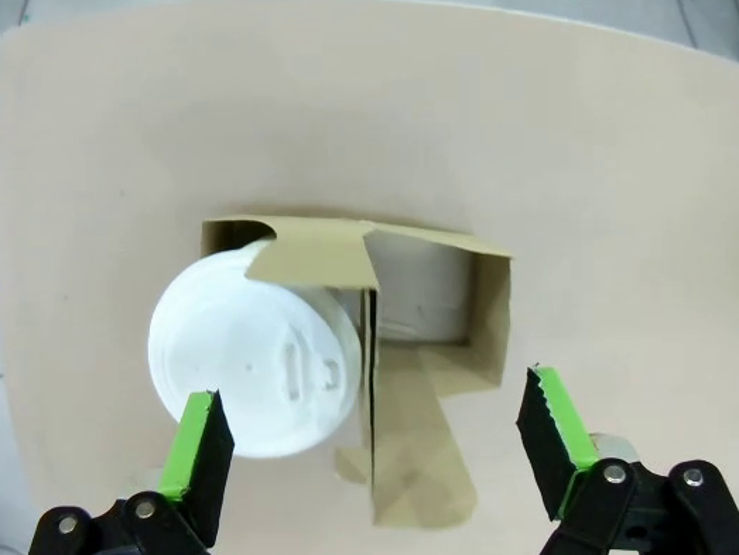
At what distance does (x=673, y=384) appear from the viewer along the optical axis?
1.328ft

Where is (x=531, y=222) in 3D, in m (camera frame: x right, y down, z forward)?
(0.124, -0.041, 0.376)

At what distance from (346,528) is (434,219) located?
10.44 inches

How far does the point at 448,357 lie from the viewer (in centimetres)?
37.7

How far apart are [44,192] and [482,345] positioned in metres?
0.356

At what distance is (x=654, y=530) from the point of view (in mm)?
87

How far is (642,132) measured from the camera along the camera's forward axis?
0.373 meters

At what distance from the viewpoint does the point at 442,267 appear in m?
0.376

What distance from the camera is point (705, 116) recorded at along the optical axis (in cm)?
37.5

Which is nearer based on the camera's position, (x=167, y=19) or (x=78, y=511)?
(x=78, y=511)

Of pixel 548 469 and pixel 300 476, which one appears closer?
pixel 548 469

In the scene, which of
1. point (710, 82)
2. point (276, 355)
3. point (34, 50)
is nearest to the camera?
point (276, 355)

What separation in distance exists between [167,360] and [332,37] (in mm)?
267

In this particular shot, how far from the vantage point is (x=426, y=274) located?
14.78 inches

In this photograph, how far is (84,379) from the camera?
36.8cm

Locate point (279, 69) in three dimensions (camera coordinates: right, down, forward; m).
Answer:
(-0.065, -0.151, 0.349)

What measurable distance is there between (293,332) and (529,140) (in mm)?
262
